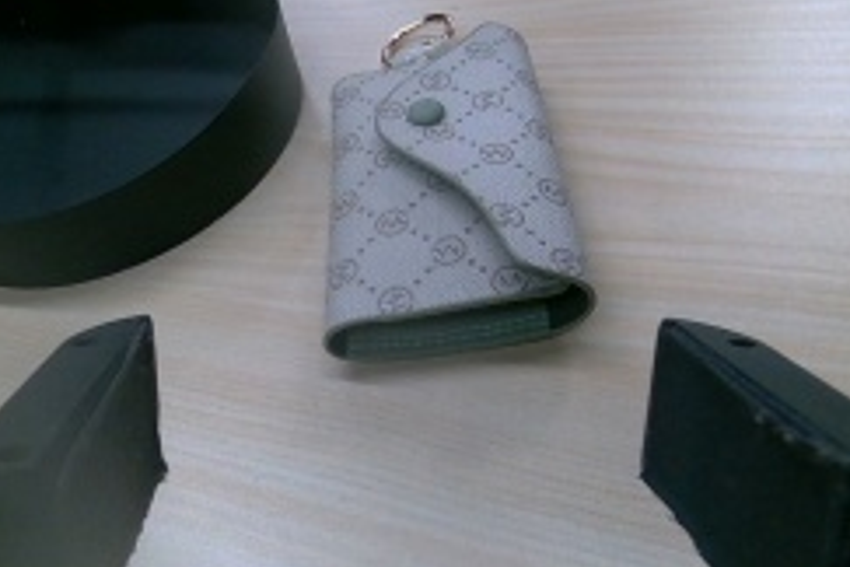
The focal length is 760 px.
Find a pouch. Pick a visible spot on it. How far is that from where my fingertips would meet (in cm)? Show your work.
Where the fingertips would meet: at (394, 362), depth ≈ 11.2 cm
Pouch: at (452, 215), depth ≈ 19.1 cm
Ahead = object depth - fingertip depth = 19.1 - 11.2 = 7.9 cm
Right of the fingertips ≈ 2.1 cm
Down from the fingertips ≈ -3.2 cm
Total distance = √(ahead² + right² + down²) = √(7.9² + 2.1² + (-3.2)²) = 8.8 cm
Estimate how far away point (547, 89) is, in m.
0.246
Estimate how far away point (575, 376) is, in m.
0.179
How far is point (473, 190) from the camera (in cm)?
18.6
